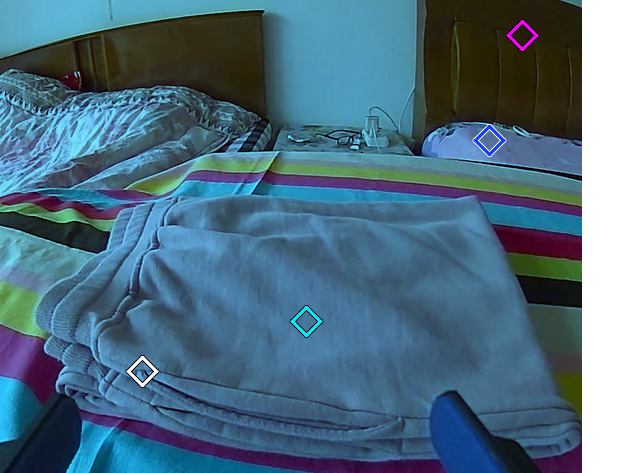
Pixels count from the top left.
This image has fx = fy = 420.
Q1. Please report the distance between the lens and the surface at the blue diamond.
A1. 1254 mm.

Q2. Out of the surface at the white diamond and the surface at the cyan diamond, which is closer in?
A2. The surface at the white diamond.

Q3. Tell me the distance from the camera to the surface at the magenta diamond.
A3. 1387 mm.

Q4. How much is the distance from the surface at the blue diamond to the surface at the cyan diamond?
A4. 1240 mm.

